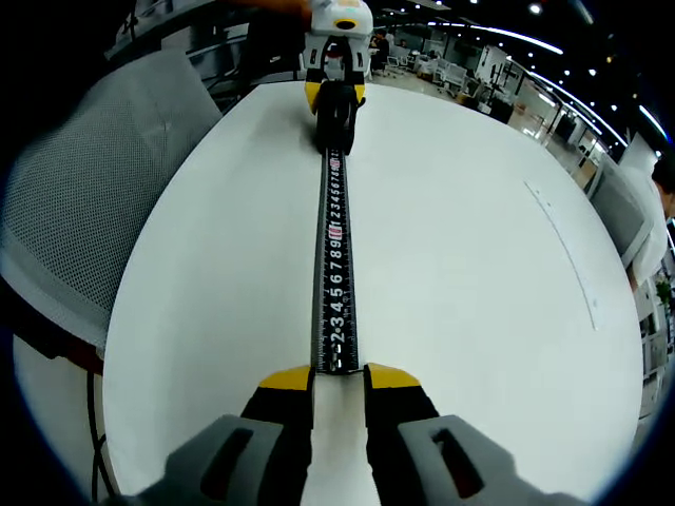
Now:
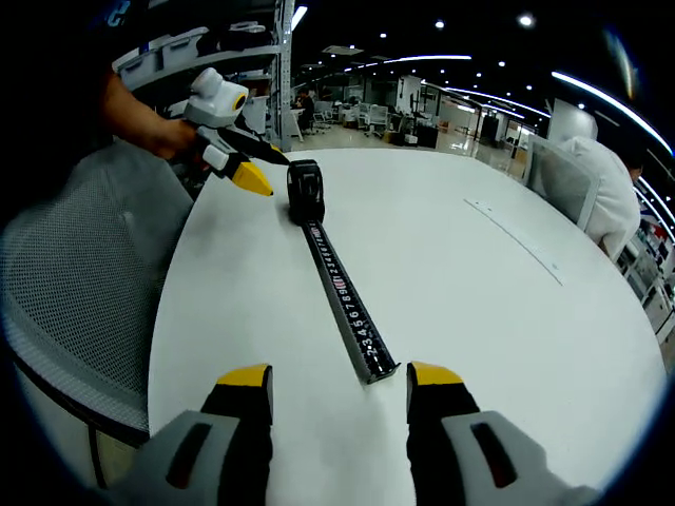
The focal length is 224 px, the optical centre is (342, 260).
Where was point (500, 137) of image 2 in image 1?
[573, 141]
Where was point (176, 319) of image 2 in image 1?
[155, 237]
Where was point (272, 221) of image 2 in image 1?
[293, 144]
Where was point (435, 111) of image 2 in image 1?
[514, 90]
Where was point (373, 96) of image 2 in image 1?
[454, 56]
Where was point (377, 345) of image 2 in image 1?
[347, 330]
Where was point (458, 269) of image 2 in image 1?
[494, 261]
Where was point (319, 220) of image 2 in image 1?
[344, 152]
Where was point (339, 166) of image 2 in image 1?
[395, 104]
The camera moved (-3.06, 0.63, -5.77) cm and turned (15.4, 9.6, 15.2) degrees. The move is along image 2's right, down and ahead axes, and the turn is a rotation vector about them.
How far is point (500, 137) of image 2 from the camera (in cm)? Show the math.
Match in image 1: (573, 141)
Lens distortion: too large to triangulate
Estimated depth ≈ 434.5 cm
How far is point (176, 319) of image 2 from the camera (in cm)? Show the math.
Match in image 1: (155, 237)
Lens distortion: too large to triangulate
Estimated depth ≈ 18.5 cm
